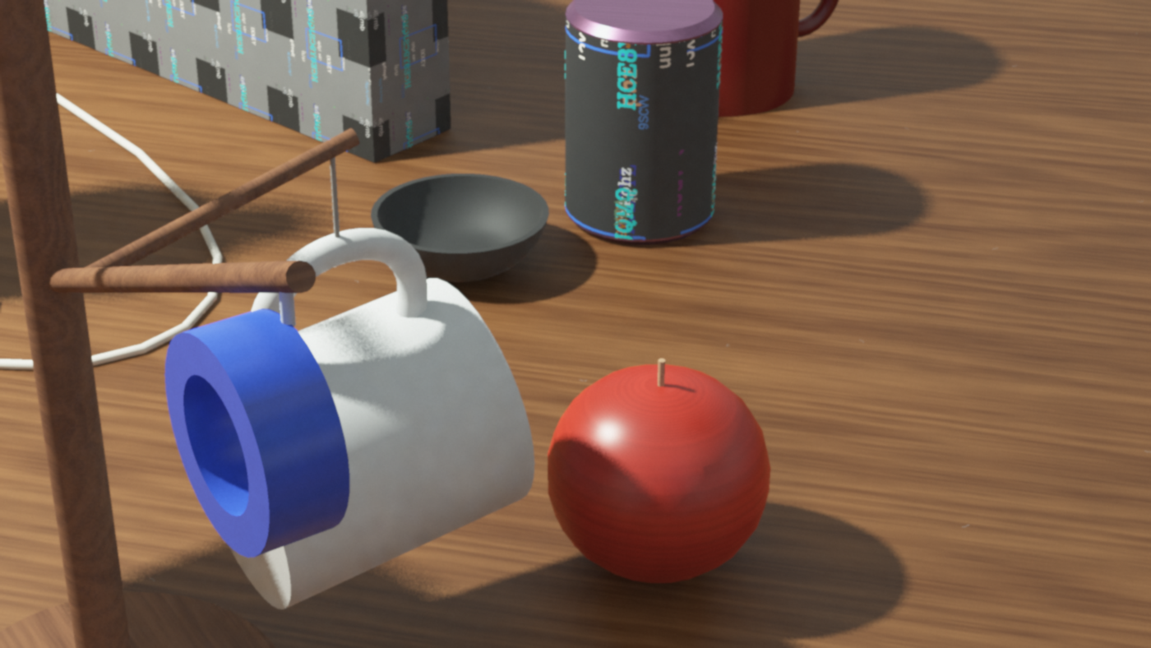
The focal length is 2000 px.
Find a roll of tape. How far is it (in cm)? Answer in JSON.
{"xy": [269, 428], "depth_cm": 41.0}
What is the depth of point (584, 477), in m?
0.70
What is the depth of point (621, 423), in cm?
69.7
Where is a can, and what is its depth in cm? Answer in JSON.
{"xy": [641, 118], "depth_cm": 92.7}
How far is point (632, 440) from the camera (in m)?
0.69
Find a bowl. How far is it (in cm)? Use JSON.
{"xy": [464, 223], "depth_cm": 96.8}
